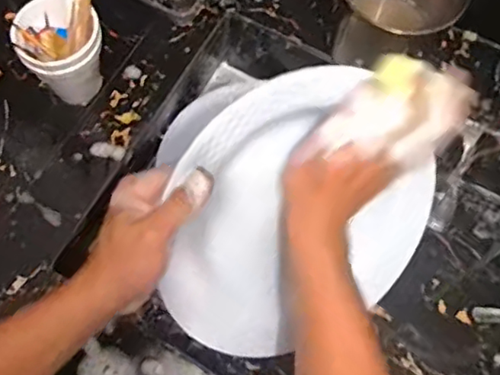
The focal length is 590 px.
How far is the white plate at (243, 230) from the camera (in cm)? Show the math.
Endpoints: (290, 71), (290, 351)
Actual size ≈ 22.9 cm
Size in the image = 351 - 71 = 280 px
Distance from the camera = focal length · actual size / size in the image = 590 · 22.9 / 280 = 48.3 cm
